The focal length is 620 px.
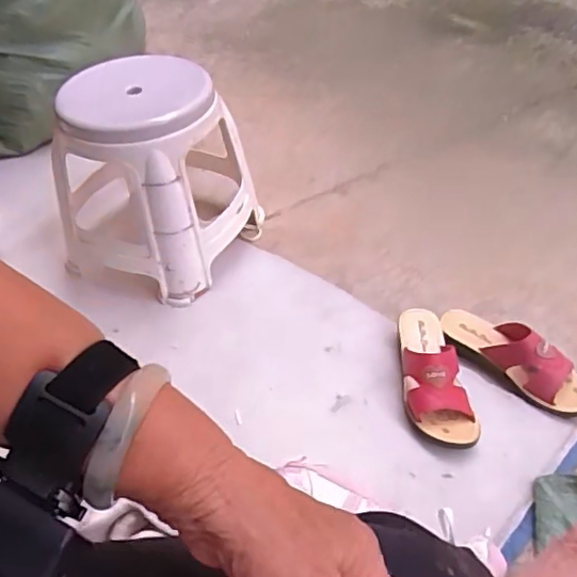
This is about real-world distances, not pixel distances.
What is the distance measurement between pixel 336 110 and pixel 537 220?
543 millimetres

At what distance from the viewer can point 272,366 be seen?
3.107 feet

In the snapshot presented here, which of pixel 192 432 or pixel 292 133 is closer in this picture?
pixel 192 432

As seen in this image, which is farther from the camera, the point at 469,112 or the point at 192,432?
the point at 469,112

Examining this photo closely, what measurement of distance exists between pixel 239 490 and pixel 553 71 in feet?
5.370

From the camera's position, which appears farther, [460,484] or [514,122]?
[514,122]

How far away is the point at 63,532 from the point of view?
0.832 feet

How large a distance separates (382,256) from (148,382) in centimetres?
85.4

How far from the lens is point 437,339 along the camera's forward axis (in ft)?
3.029

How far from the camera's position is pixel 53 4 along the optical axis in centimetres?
125.8

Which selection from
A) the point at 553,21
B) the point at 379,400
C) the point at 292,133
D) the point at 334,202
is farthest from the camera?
the point at 553,21

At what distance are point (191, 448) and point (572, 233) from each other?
0.976 meters

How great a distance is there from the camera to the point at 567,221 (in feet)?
3.619

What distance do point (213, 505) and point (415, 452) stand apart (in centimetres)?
61.5

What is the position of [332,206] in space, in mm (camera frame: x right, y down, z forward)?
(85, -161, 1204)

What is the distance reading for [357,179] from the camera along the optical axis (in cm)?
123.8

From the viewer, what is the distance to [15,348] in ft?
0.853

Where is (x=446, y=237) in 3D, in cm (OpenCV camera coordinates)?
(27.7, -9.0, 108.7)

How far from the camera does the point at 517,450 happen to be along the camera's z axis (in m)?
0.818

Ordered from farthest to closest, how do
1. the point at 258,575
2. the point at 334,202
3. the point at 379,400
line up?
the point at 334,202 → the point at 379,400 → the point at 258,575

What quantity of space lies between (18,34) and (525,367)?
1129 millimetres

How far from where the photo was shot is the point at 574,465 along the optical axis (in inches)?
31.81

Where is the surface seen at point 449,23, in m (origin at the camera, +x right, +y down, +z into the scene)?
(0.490, -0.805, 1.877)
